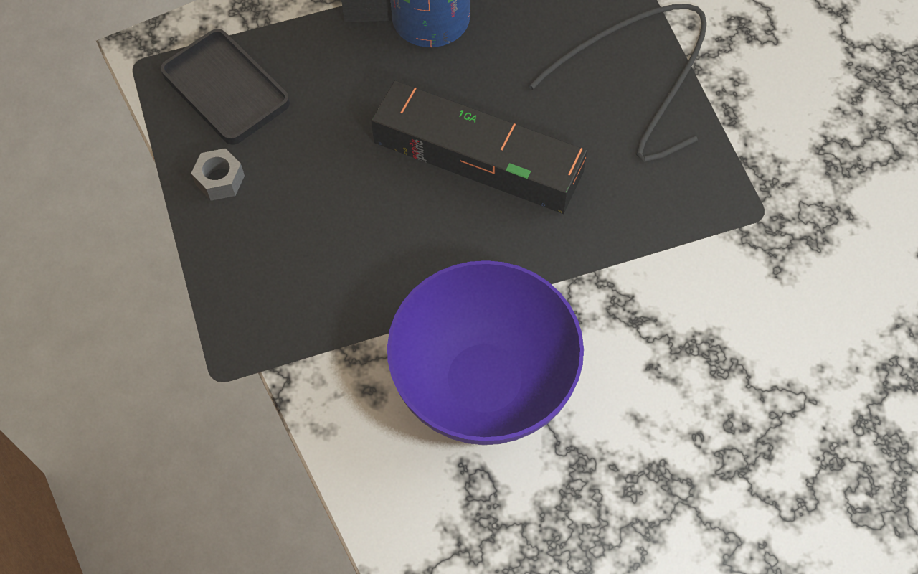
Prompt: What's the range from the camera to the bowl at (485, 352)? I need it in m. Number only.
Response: 0.999

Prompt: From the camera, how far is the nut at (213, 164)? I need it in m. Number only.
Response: 1.079

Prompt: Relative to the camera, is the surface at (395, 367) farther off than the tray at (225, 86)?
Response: No

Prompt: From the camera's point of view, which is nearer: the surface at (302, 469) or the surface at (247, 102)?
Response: surface at (247, 102)

